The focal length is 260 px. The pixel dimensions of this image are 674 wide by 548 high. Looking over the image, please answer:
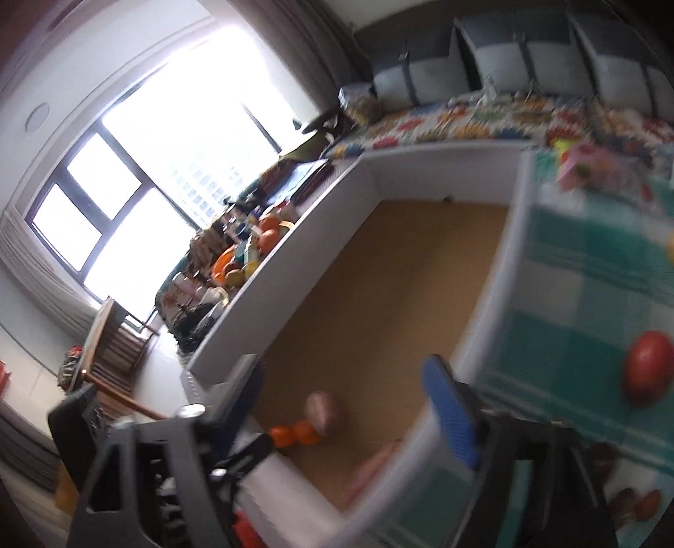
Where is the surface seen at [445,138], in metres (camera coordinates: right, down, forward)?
(0.348, -0.507, 0.709)

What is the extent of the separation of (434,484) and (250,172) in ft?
11.358

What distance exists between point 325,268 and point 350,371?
0.606 ft

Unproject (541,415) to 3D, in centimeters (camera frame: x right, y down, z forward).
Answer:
(17.3, 10.8, 15.4)

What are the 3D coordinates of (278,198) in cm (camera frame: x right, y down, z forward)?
(-26.1, -38.1, 101.8)

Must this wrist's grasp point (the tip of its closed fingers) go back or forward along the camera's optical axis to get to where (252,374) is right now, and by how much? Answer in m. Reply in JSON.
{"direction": "back", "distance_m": 0.034}

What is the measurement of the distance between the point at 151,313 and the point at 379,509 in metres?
3.671

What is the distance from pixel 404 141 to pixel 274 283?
0.786 meters

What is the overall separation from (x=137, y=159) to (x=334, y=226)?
3216 mm

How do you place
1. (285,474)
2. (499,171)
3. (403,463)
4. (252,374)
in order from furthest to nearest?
(499,171)
(285,474)
(403,463)
(252,374)

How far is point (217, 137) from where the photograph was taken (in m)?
2.533

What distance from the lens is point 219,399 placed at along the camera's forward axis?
0.078 meters

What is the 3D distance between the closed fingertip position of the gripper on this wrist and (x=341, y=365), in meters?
0.173

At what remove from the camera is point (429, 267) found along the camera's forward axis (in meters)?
0.315

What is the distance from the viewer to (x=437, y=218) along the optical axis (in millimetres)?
360

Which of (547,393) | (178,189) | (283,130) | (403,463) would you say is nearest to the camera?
(403,463)

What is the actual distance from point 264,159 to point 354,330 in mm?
3323

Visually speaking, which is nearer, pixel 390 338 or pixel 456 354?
pixel 456 354

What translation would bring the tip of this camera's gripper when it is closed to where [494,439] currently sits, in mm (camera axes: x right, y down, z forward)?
(43, 7, -73)

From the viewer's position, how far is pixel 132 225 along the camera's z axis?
2.296m

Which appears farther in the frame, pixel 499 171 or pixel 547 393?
pixel 499 171

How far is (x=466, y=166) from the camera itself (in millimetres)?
300

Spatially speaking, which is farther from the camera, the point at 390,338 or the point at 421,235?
the point at 421,235

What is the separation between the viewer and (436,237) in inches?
13.35

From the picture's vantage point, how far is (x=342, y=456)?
0.731ft

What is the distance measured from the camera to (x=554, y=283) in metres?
0.212

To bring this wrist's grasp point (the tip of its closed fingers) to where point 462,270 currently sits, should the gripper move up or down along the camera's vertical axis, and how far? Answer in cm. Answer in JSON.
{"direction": "up", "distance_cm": 6.0}
